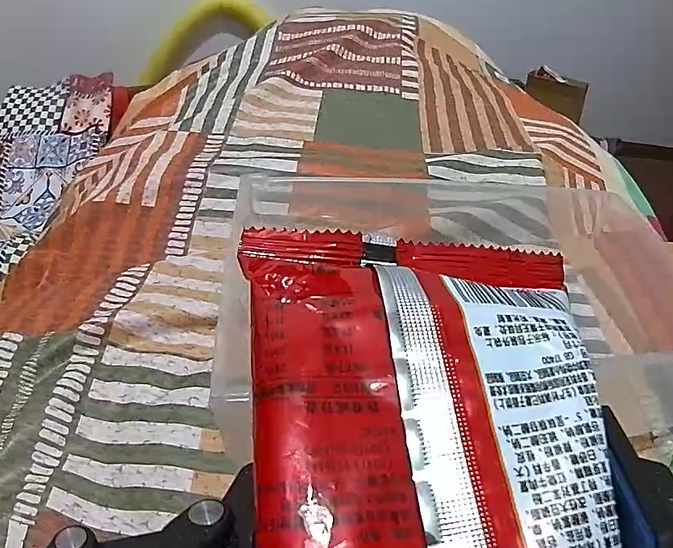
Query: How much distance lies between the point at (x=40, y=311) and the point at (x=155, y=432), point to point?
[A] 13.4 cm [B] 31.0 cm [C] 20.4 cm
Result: A
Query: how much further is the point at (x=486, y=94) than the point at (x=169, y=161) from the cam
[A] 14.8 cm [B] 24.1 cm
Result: A
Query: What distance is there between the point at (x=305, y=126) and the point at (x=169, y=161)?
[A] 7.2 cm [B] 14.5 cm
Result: B
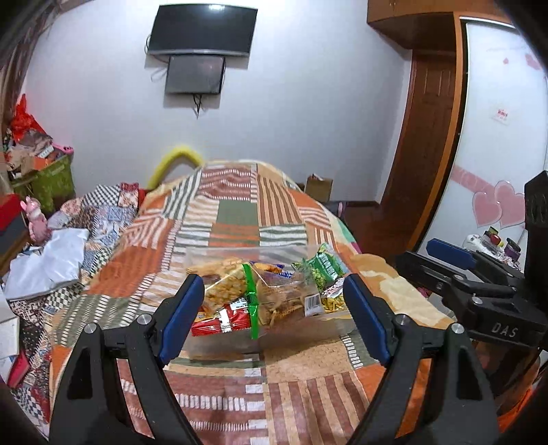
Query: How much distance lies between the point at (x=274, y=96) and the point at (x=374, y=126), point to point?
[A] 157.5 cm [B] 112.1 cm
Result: B
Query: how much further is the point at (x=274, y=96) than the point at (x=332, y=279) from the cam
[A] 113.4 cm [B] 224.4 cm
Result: A
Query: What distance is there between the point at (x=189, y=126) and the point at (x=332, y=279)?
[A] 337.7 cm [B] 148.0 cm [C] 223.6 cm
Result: B
